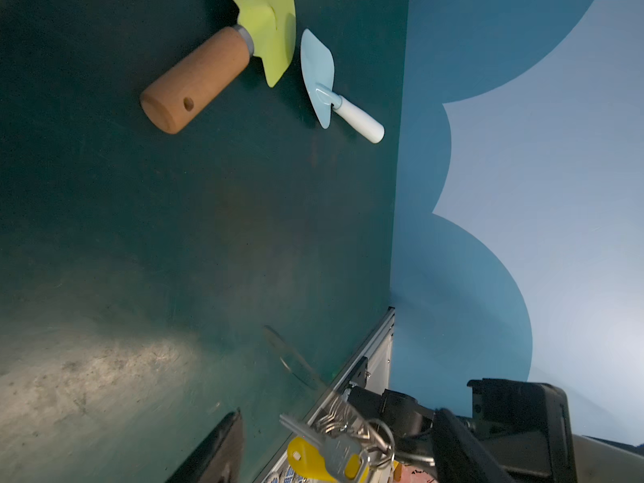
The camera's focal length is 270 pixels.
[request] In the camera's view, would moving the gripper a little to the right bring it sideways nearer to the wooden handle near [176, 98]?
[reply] No.
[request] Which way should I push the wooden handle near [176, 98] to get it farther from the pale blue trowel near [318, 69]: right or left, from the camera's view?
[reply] Left.
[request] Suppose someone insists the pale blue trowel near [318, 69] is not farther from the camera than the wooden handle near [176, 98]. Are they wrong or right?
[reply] Wrong.
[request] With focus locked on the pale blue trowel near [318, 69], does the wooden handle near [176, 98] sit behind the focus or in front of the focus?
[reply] In front of the focus.
